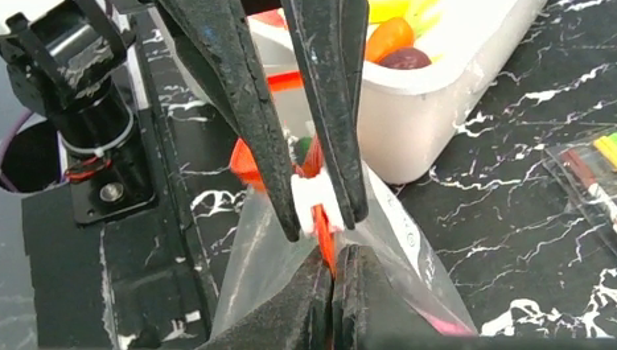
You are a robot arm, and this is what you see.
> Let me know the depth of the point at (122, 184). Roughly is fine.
515 mm
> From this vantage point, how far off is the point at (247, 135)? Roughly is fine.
130 mm
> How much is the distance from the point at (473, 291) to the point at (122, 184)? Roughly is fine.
310 mm
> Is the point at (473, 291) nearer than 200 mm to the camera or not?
no
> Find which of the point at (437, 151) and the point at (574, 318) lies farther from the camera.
the point at (437, 151)
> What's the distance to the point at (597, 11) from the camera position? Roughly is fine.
606 mm
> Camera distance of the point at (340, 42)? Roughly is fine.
125 mm
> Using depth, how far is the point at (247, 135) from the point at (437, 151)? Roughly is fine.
367 mm
